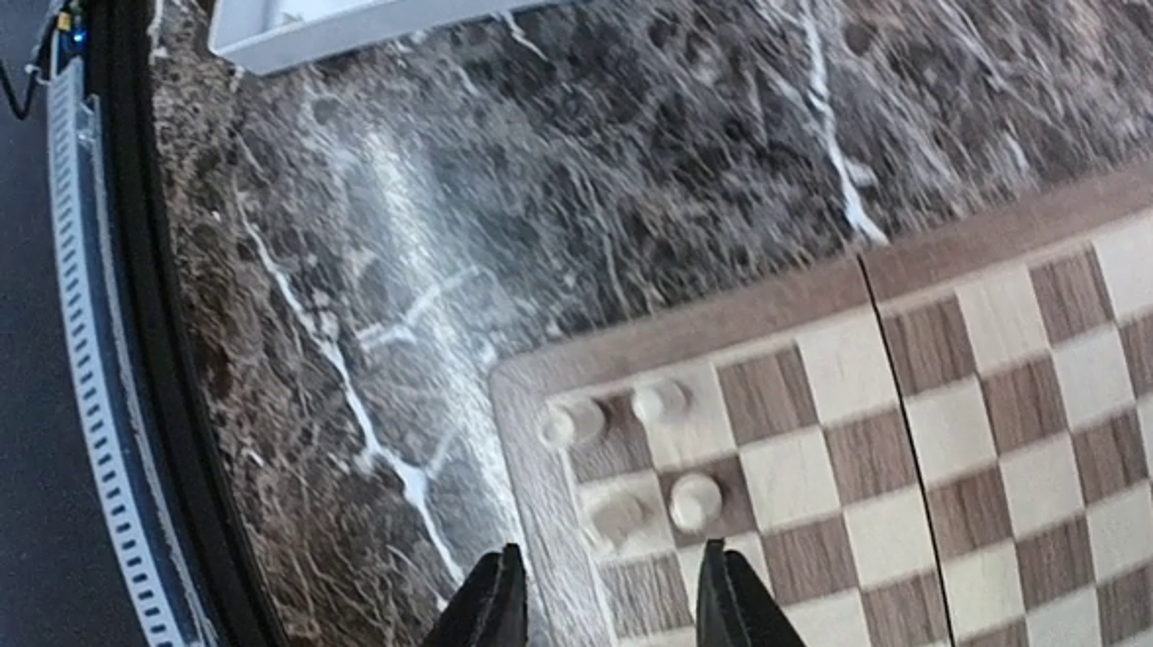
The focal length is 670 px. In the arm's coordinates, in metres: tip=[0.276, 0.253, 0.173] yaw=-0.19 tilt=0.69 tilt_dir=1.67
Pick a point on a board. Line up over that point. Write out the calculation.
Board: pixel (1020, 377)
Going straight down, the gripper lands at: (703, 469)
Offset right in the picture ≈ 0.114 m
Offset up in the picture ≈ 0.026 m
Picture right, in the arm's axes = (cos(yaw), sin(yaw)) = (cos(-0.19), sin(-0.19)) = (0.982, -0.189)
Picture up, in the arm's axes = (-sin(yaw), cos(yaw)) = (0.189, 0.982)
Move = offset right × picture right + offset up × picture up = 0.114 × (0.982, -0.189) + 0.026 × (0.189, 0.982) = (0.117, 0.004) m
Target = tip + move = (0.276, 0.253) + (0.117, 0.004) = (0.393, 0.257) m
Length of the move = √(0.117² + 0.004²) = 0.117 m
Already lined up (within 0.02 m)? 0.117 ≥ 0.02, so no
